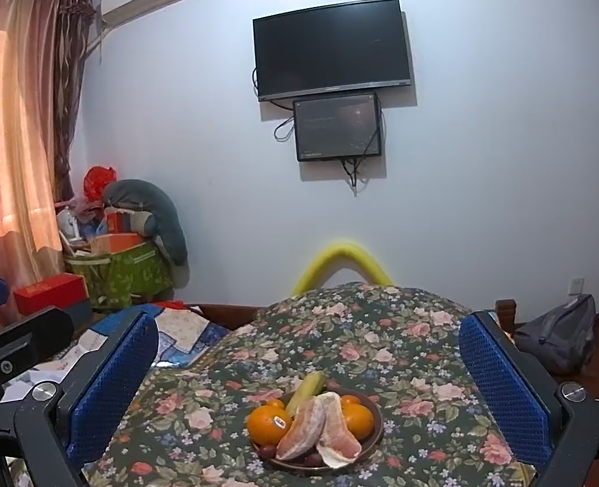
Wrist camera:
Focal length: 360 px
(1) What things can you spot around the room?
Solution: Fruit plate, floral cloth, wall-mounted screen, curtains, grey bag, green bag
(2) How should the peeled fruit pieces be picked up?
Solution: Gently, with a light grip to avoid squashing them
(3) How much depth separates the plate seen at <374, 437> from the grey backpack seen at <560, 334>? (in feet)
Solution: About 2.5 ft.
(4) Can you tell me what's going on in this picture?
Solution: A plate of fruit sits on a dark floral cloth between two blue gripper pads, in a room with a screen mounted on a white wall.
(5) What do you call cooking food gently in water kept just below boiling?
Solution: Simmering
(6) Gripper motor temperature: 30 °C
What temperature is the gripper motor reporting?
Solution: 30 °C
